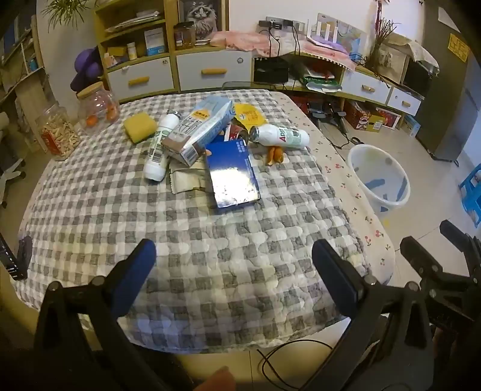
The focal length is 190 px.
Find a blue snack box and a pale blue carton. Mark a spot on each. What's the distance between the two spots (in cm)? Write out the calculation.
Blue snack box: at (231, 174), depth: about 23.6 cm
Pale blue carton: at (201, 129), depth: about 24.1 cm
Offset in the image plane: about 7.5 cm
Depth offset = 24.1 - 23.6 = 0.5 cm
Distance = sqrt(offset in the image plane^2 + depth offset^2) = sqrt(7.5^2 + 0.5^2) = 7.5 cm
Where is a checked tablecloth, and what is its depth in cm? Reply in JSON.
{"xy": [186, 240], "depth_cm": 21.9}
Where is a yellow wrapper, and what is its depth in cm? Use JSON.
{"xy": [249, 114], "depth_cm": 37.4}
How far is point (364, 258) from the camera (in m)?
0.189
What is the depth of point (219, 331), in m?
0.149
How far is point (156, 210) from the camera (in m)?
0.247
